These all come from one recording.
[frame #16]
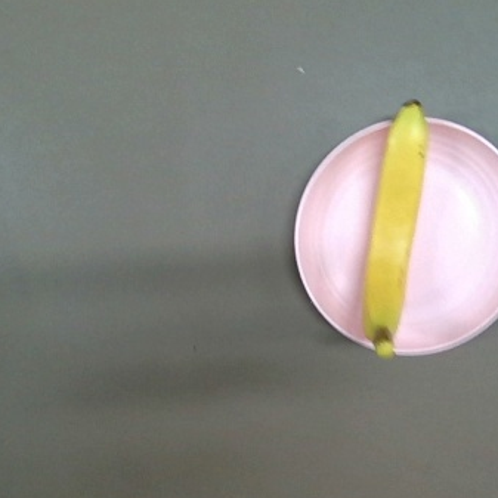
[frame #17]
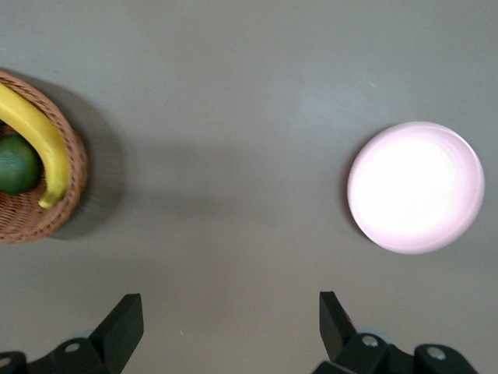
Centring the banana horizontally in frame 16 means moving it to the left.
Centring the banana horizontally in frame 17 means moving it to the right.
